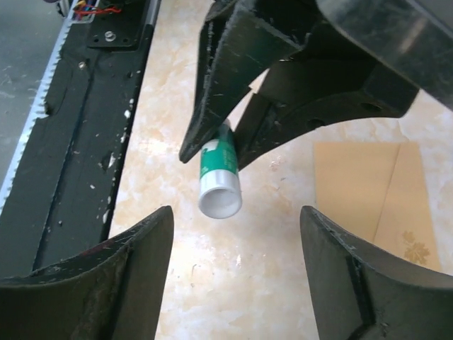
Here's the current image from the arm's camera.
how far is the envelope at (371, 183) in front of gripper along the direction its pointing
Use m. Use a full sentence.
=> Looking down the gripper's axis, the fingertips are behind the envelope at (371, 183) by 0.113 m.
Lateral offset, tool tip to the envelope at (371, 183)? Use m. Use a full sentence.
=> The left/right displacement of the envelope at (371, 183) relative to the tool tip is 0.134 m right.
How far do the fingertips need to slide left or right to match up with the glue stick at (221, 201)? Use m. Use a full sentence.
=> Taken left-right from the claw, the glue stick at (221, 201) is located 0.006 m left.
